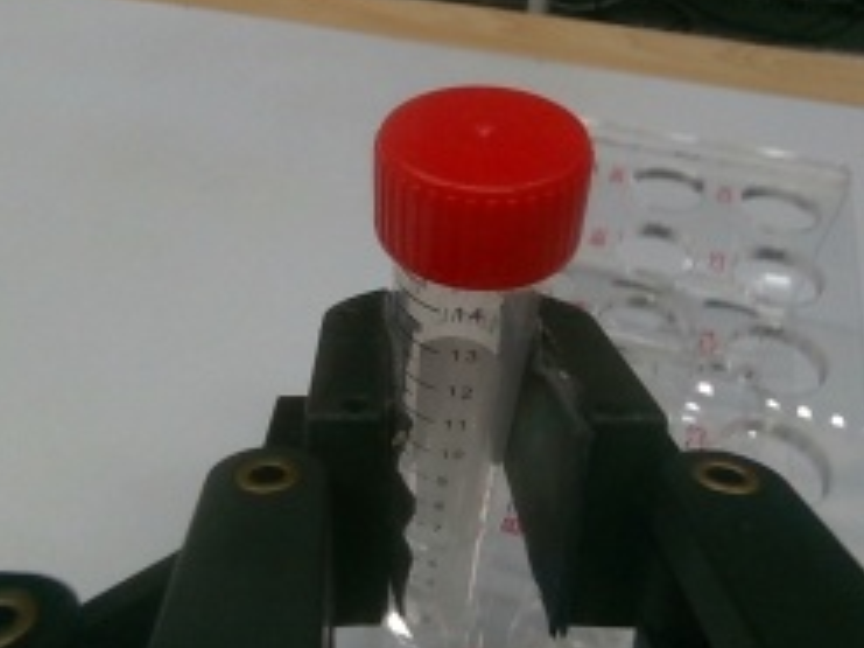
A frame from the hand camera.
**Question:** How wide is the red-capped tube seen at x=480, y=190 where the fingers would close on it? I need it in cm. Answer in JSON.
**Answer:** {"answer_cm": 1.7}

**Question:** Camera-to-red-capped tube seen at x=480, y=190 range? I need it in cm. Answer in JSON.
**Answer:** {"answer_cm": 5.5}

